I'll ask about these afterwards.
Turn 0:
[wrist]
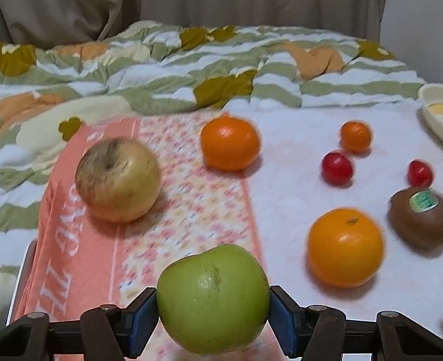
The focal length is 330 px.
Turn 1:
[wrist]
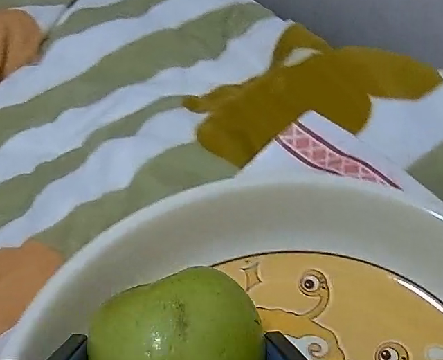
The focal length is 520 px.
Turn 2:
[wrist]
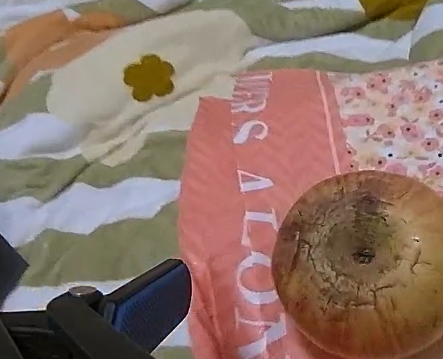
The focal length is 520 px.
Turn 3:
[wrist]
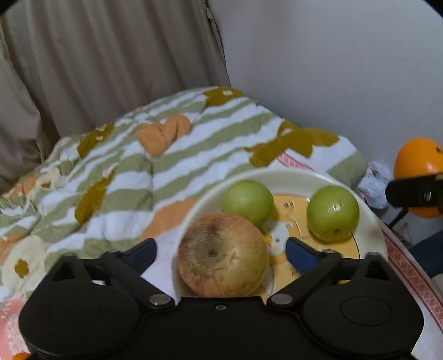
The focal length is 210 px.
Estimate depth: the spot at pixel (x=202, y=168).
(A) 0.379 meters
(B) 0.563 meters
B
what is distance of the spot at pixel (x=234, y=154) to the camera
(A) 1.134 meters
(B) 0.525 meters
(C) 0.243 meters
B
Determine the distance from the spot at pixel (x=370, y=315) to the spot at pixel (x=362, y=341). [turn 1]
0.011 meters.
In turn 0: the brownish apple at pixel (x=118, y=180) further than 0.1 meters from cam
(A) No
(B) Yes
B
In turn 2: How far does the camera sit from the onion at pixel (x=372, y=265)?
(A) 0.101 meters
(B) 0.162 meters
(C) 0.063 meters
B
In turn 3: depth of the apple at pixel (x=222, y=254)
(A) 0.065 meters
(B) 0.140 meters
B
